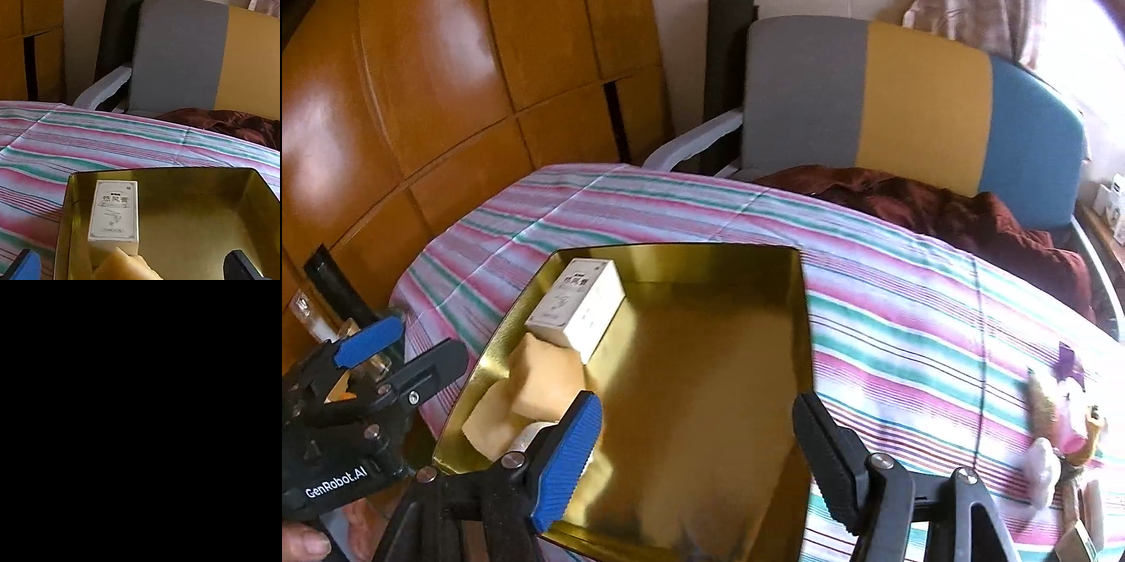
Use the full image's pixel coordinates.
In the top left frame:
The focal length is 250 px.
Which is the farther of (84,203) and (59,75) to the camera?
(59,75)

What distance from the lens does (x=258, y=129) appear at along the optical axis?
73.1 centimetres

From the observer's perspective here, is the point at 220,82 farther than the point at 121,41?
No

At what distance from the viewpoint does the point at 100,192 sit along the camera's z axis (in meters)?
0.286

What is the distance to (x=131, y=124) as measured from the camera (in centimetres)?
55.9

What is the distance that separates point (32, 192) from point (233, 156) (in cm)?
37.7

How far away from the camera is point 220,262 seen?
0.855 ft

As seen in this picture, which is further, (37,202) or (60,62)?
(60,62)

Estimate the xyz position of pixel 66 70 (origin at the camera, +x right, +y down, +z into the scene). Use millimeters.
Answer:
(-446, -440, 1448)

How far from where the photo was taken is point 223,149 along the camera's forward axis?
1.622ft

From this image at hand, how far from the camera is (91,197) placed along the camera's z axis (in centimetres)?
32.9

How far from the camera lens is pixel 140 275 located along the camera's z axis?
180 mm

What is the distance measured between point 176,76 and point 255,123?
0.418 metres

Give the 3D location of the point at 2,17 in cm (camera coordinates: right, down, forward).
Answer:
(-54.7, -53.5, 81.6)

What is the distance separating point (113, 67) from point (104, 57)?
2.67 inches

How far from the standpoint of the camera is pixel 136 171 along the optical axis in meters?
0.330

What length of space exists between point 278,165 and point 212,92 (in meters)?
0.590
